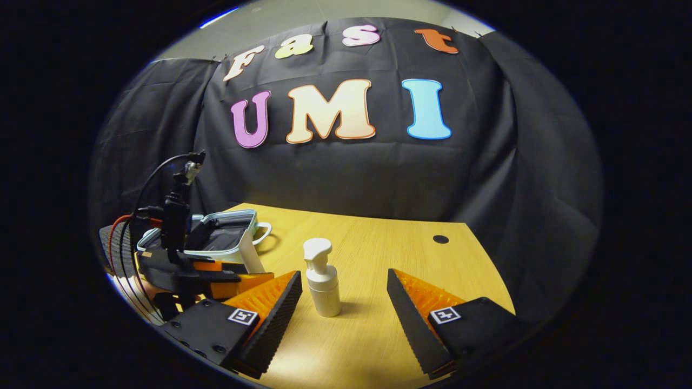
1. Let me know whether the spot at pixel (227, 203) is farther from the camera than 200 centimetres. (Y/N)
N
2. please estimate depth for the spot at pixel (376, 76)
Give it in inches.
22.1
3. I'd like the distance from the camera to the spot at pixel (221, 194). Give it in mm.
920
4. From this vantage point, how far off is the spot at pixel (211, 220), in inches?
20.7
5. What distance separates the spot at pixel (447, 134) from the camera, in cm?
55.2
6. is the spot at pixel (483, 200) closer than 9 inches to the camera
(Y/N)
N
